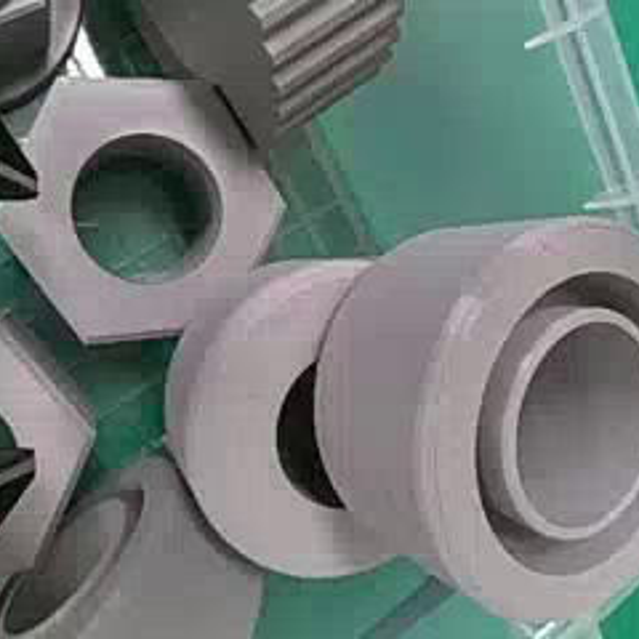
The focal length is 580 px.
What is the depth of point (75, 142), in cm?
18.4
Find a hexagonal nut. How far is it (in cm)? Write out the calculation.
Pixel: (153, 121)
Opposite edges: (33, 272), (233, 118)
Size in the image = sqrt((233 - 33)**2 + (272 - 118)**2) = 252 px
Real size ~ 8.6 cm
Depth = focal length * real size / size in the image = 580 * 8.6 / 252 = 19.8 cm
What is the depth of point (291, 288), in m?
0.160
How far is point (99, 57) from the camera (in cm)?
23.1
